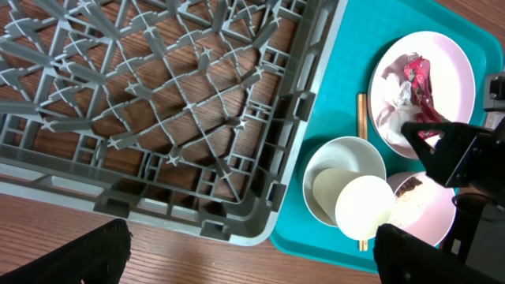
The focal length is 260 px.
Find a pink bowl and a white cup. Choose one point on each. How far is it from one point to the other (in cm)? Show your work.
Pink bowl: at (430, 228), depth ≈ 39.4 cm
White cup: at (353, 194), depth ≈ 28.7 cm
Gap in the image plane ≈ 17.9 cm
Depth gap = 39.4 - 28.7 = 10.7 cm
Total distance = √(gap in the image plane² + depth gap²) = √(17.9² + 10.7²) = 20.9 cm
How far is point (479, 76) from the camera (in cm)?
41.8
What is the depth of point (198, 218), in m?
0.260
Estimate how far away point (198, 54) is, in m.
0.315
